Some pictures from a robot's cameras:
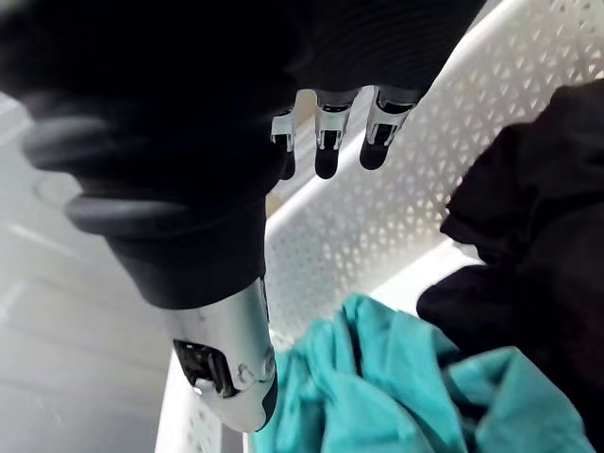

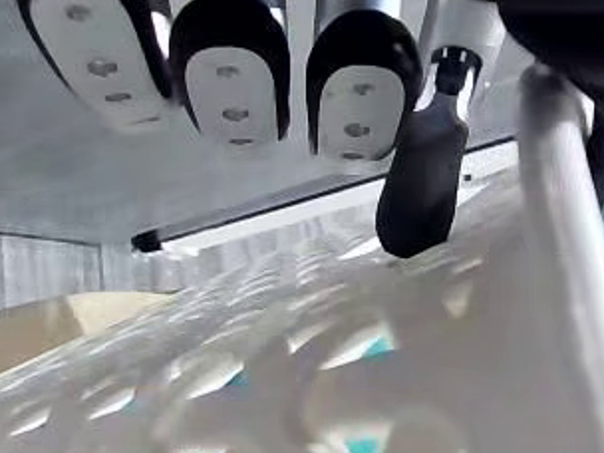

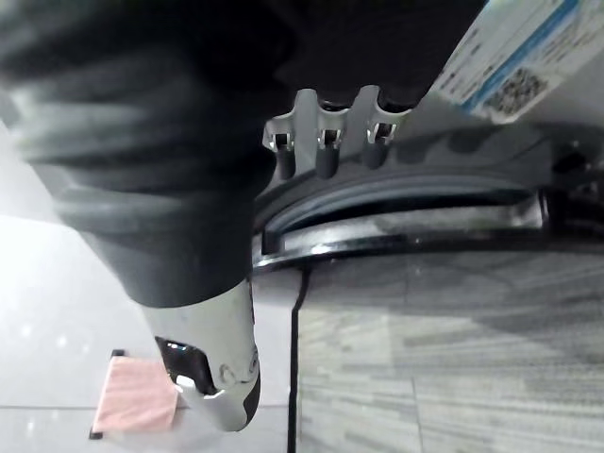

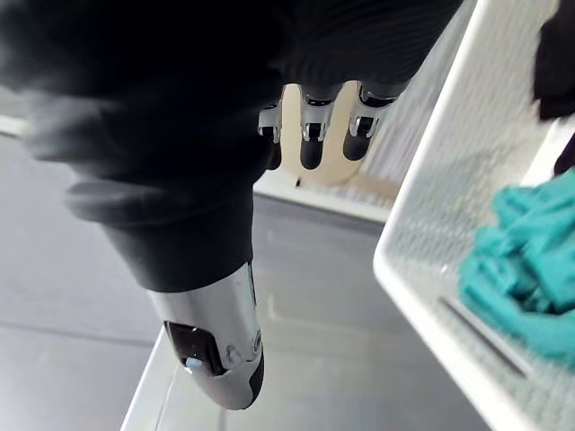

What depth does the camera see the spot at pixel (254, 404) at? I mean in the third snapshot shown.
About 13.2 cm.
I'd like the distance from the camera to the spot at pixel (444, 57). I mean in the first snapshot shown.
About 6.5 cm.
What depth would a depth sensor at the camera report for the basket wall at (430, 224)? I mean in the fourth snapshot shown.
About 30.9 cm.
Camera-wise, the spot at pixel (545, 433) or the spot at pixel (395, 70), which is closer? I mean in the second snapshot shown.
The spot at pixel (545, 433).
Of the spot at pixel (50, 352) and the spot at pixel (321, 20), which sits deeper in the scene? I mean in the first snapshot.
The spot at pixel (50, 352).
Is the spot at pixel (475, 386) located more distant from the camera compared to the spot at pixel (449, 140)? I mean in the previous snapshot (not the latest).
Yes.
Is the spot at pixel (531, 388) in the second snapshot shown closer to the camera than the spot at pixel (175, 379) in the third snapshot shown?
Yes.
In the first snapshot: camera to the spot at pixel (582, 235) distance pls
About 13.6 cm.
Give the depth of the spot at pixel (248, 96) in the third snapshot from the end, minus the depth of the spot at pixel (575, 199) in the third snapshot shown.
-6.6 cm.
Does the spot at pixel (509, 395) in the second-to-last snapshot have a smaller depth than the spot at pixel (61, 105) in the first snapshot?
No.
